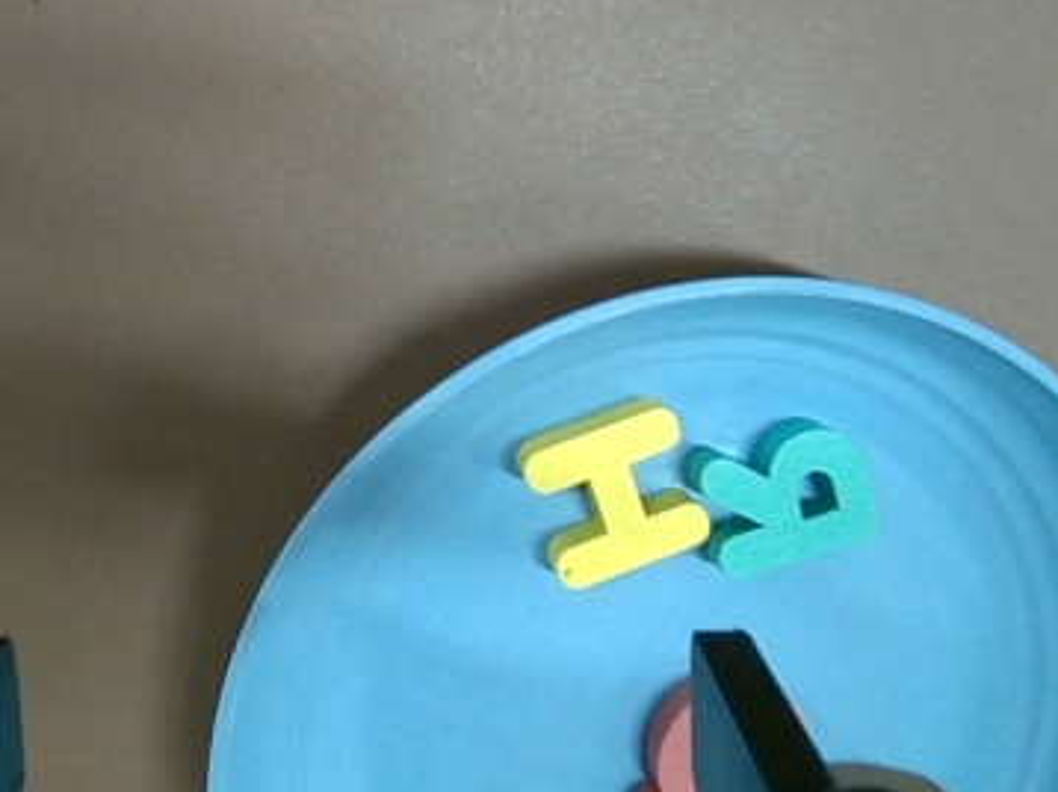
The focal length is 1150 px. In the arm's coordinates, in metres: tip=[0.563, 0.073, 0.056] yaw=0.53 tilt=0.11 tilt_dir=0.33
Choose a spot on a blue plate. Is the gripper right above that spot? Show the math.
Blue plate: pixel (435, 707)
Spot straight below the gripper: (343, 534)
Gap right in the image ≈ 0.018 m
Gap up in the image ≈ -0.043 m
Image right, in the arm's axes = (cos(yaw), sin(yaw)) = (cos(0.53), sin(0.53)) = (0.863, 0.506)
Image up, in the arm's axes = (-sin(yaw), cos(yaw)) = (-0.506, 0.863)
Move = gap right * image right + gap up * image up = 0.018 * (0.863, 0.506) + (-0.043) * (-0.506, 0.863) = (0.037, -0.028) m
Goal = tip + move = (0.563, 0.073) + (0.037, -0.028) = (0.600, 0.045) m
Distance to move = sqrt(0.037^2 + (-0.028)^2) = 0.046 m
Lined up (within 0.02 m)? 0.046 >= 0.02, so no
